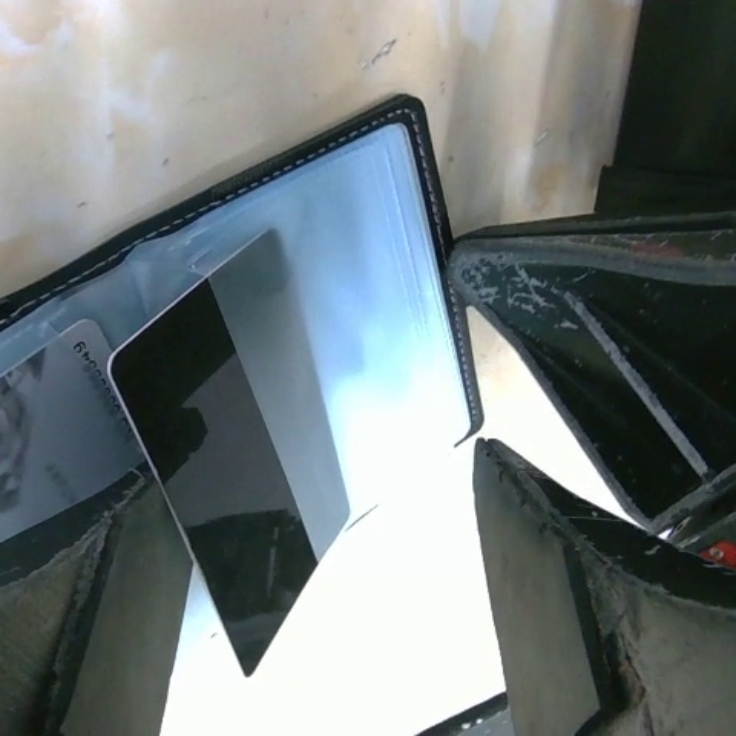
* **the pale VIP card L-R distance from jaws (cm):** 6 to the left
* **sensor-to-pale VIP card distance (cm):** 13
